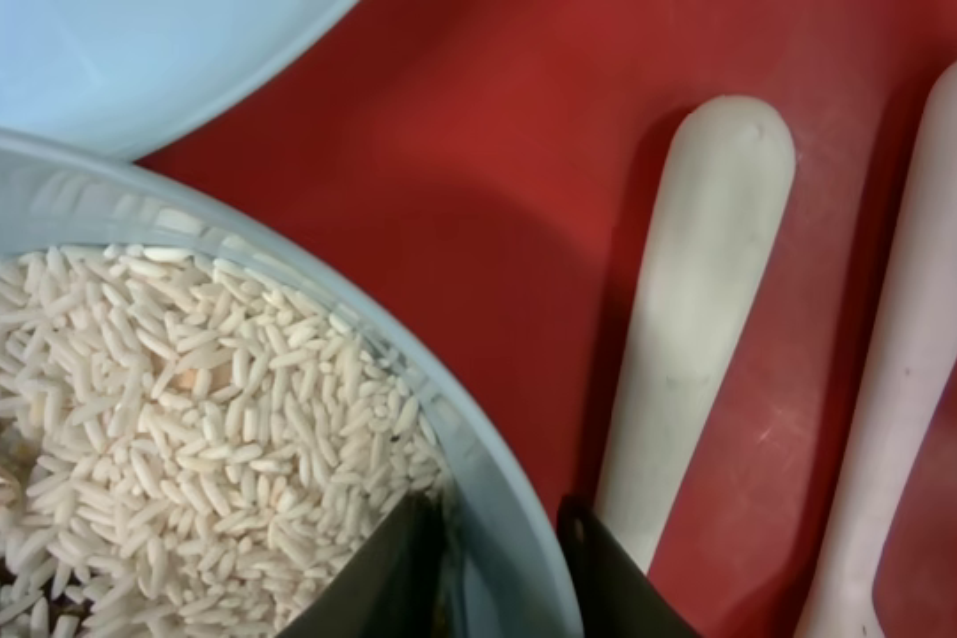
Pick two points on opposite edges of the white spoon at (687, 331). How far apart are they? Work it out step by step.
Physical size ≈ 2.0 cm
Edge pixels: (631, 313), (735, 347)
Size in pixels = √((735 - 631)² + (347 - 313)²) = 109 px
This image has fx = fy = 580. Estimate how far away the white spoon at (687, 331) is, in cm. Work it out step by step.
Distance = focal length × physical size / size in pixels = 580 × 2.0 / 109 = 10.6 cm
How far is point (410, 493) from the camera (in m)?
0.09
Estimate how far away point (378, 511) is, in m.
0.09
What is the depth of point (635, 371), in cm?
10.0
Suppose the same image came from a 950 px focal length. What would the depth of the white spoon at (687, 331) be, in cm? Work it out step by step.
Distance = focal length × physical size / size in pixels = 950 × 2.0 / 109 = 17.4 cm
